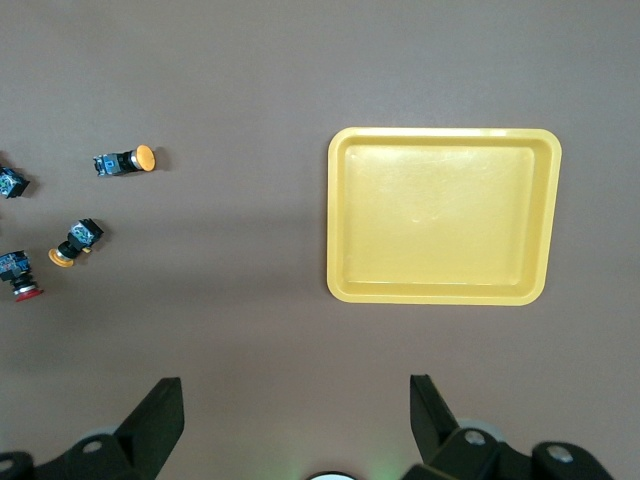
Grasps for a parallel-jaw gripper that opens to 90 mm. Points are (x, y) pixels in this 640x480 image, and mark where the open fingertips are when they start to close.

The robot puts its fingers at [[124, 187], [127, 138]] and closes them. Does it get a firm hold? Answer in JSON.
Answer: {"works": true}

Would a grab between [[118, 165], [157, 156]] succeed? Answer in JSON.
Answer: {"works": false, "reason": "finger_hits_object"}

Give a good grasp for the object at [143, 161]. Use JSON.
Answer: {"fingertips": [[124, 146], [134, 179]]}

